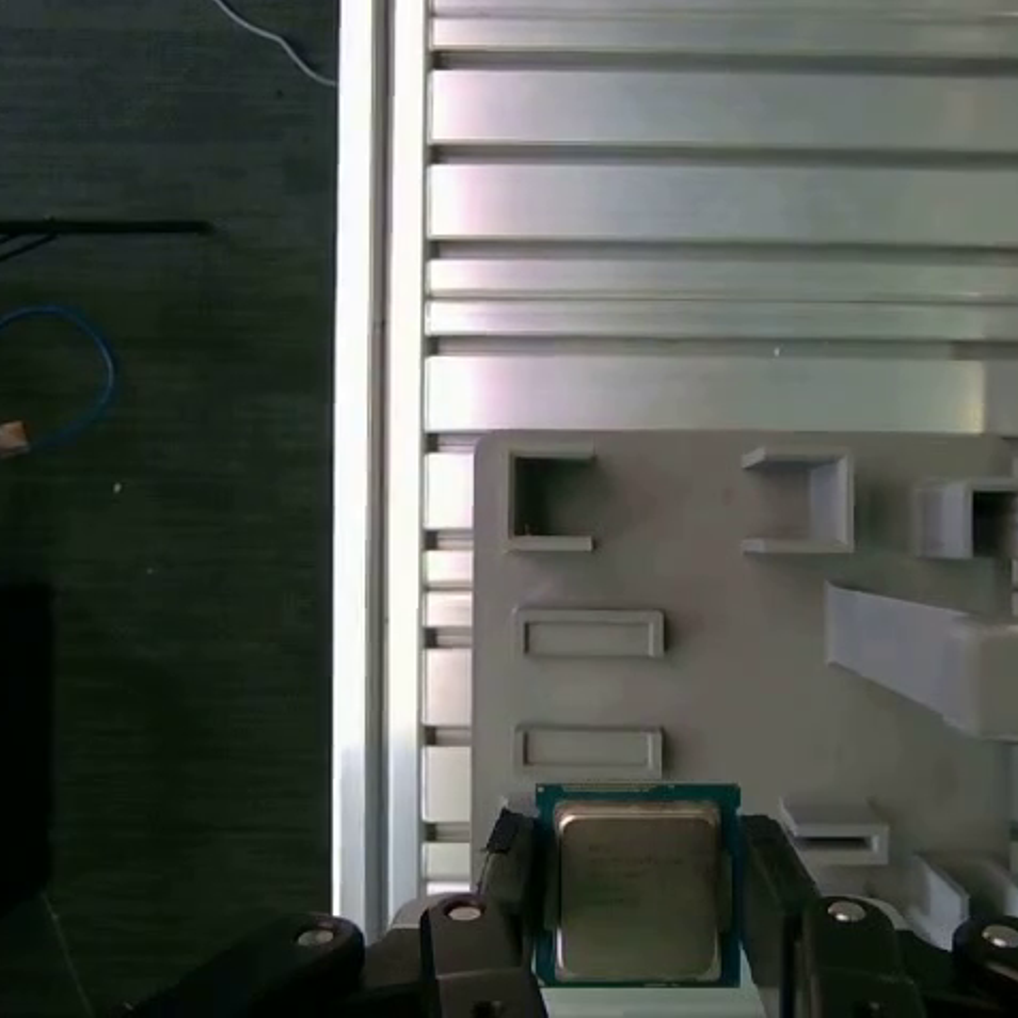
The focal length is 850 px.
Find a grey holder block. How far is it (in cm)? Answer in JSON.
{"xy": [999, 677], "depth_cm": 20.0}
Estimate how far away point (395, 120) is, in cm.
34.8
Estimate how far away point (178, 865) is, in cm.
117.6
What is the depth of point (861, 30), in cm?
34.9
